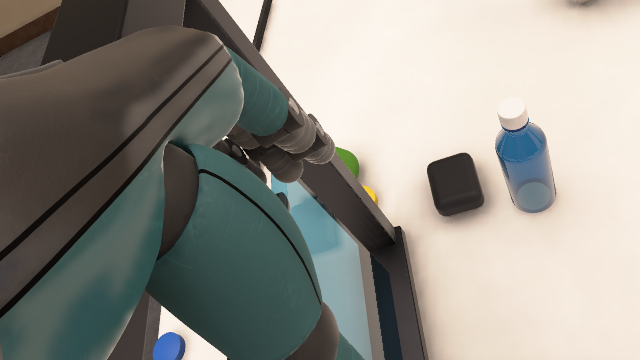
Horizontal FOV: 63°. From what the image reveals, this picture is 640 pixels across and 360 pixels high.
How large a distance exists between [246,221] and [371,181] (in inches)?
20.84

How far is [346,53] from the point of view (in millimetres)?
746

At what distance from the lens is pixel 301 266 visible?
4.02 inches

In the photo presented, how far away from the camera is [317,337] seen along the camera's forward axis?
10.9 centimetres

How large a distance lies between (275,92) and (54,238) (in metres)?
0.111

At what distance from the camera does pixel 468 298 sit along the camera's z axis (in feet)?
1.637

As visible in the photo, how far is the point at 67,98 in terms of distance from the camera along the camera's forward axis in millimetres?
74

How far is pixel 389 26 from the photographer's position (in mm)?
734

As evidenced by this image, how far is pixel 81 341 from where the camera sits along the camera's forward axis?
0.066 metres

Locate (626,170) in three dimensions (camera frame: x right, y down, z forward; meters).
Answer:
(0.291, -0.009, 0.493)

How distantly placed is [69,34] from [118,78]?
153 millimetres

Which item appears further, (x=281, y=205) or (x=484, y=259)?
(x=484, y=259)

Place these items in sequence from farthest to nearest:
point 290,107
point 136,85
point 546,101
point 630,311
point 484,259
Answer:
1. point 546,101
2. point 484,259
3. point 630,311
4. point 290,107
5. point 136,85

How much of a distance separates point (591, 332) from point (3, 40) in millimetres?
3576

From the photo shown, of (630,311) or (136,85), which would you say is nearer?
(136,85)

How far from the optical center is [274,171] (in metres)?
0.220

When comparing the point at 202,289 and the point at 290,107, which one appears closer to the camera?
the point at 202,289

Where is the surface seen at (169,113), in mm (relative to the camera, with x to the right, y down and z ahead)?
(-27, -12, 94)

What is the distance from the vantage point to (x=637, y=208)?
472 millimetres

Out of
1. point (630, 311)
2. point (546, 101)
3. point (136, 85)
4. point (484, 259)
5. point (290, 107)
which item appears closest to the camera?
point (136, 85)

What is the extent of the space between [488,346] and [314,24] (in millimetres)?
545

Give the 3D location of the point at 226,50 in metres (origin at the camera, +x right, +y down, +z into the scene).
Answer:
(-0.024, -0.034, 0.135)

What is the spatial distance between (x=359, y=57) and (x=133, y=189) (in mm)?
684
